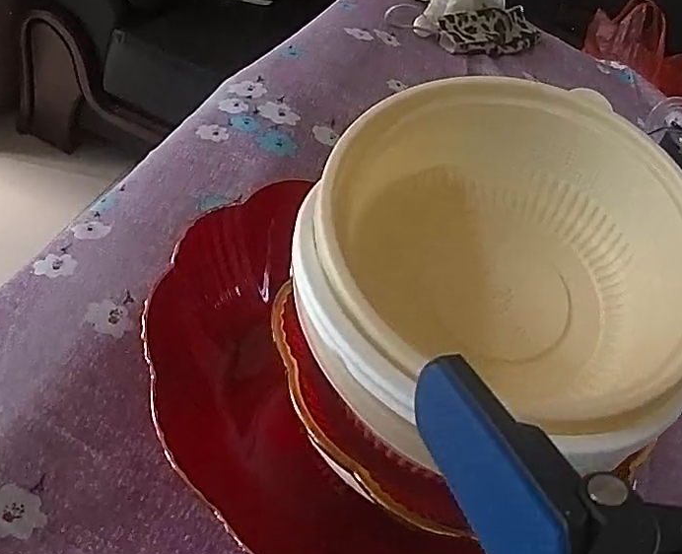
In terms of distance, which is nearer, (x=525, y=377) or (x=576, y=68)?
(x=525, y=377)

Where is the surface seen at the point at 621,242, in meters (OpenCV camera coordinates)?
(0.116, -0.009, 0.230)

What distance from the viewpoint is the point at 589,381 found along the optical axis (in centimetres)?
20.0

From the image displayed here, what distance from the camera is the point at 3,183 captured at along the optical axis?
4.091 feet

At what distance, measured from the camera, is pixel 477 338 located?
0.713 feet

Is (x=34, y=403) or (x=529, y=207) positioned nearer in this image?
(x=34, y=403)

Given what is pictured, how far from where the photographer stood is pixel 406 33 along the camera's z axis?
0.572 meters

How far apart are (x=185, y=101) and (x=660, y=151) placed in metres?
1.097

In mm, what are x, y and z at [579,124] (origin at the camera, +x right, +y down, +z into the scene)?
(101, -57, 232)

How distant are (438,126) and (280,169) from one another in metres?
0.139

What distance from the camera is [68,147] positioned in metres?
1.374

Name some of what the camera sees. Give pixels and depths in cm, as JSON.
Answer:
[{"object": "big red plate", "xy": [232, 384], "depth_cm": 24.7}, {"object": "leopard-print cloth", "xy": [488, 30], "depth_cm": 61.2}]

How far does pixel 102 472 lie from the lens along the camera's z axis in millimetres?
208

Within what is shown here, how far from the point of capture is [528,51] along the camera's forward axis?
2.161 feet

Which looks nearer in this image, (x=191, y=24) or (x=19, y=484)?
(x=19, y=484)

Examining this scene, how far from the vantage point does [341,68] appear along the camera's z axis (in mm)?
468

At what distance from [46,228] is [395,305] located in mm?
1207

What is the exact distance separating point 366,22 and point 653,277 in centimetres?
43.3
